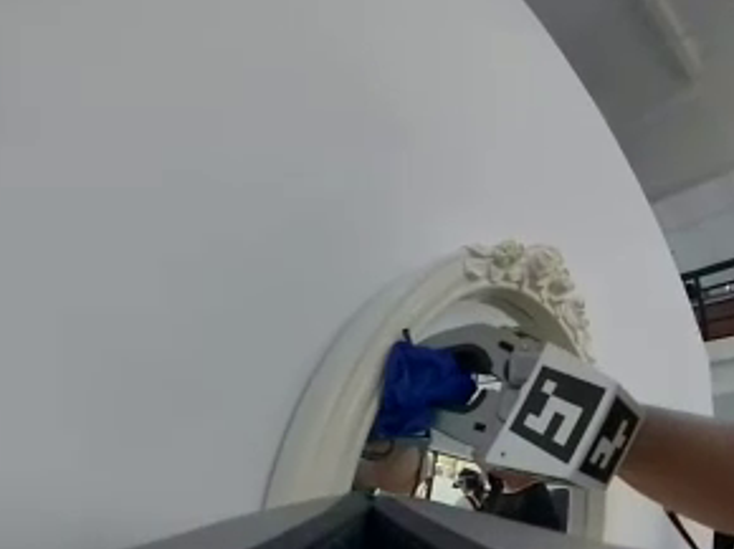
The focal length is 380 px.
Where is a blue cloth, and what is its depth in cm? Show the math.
Location: (423, 378)
Opposite edges: (417, 436), (436, 349)
Size in pixels = √((436 − 417)² + (436 − 349)²) = 89 px
Actual size ≈ 7.8 cm
Distance from the camera = focal length × actual size ÷ size in pixels = 380 × 7.8 ÷ 89 = 33.3 cm
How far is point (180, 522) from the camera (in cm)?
24.5
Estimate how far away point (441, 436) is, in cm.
33.7
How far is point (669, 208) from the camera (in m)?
3.874
